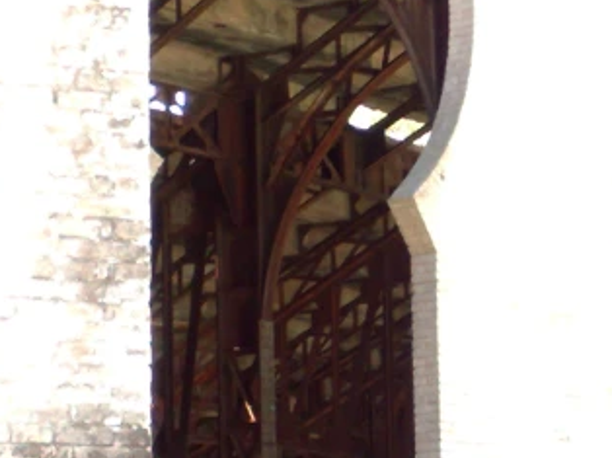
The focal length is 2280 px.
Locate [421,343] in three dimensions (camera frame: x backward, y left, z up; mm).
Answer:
(-14192, -722, -717)

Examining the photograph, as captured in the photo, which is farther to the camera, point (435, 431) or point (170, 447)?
point (170, 447)

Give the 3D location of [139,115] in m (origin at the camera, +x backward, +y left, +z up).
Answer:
(-11.61, 0.84, 0.57)

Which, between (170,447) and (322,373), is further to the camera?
(322,373)

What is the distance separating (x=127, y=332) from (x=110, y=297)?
0.64 feet

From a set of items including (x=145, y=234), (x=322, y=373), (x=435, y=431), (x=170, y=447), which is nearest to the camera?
(x=145, y=234)

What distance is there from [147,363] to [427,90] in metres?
5.02

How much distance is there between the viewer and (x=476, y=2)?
48.5 ft

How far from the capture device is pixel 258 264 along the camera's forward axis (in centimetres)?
2424

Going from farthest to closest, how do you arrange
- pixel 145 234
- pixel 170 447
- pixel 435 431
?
pixel 170 447
pixel 435 431
pixel 145 234

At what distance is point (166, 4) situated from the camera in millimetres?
22545

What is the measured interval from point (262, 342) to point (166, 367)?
3001 millimetres

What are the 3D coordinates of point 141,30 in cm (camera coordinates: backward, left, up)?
(-1166, 83, 100)

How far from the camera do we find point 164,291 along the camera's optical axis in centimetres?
2599

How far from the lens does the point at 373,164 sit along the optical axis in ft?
96.3

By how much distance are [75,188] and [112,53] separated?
73cm

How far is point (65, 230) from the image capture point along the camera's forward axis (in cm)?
1128

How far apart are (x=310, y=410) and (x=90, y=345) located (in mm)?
22431

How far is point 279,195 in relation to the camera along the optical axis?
25031 millimetres

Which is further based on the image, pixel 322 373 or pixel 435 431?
pixel 322 373

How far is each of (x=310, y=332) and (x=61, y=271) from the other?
71.5 ft

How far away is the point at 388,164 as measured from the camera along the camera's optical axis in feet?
98.9

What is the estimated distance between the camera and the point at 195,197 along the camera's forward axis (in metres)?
26.7
